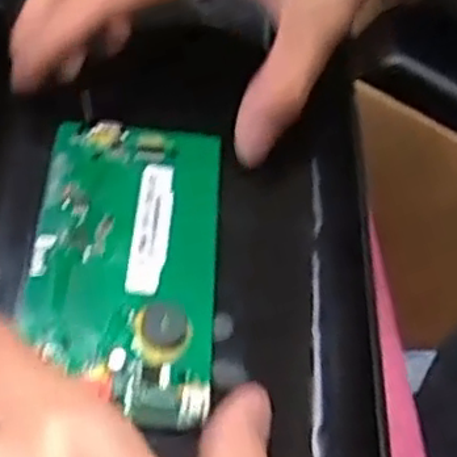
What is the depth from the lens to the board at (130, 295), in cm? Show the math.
Edge pixels: (145, 128), (134, 424)
Physical span across the line of sight ≈ 9.8 cm
Span in the image = √((145 - 134)² + (424 - 128)²) = 296 px
Focal length ≈ 820 px
Depth = focal length · physical span / span in the image = 820 · 9.8 / 296 = 27.1 cm
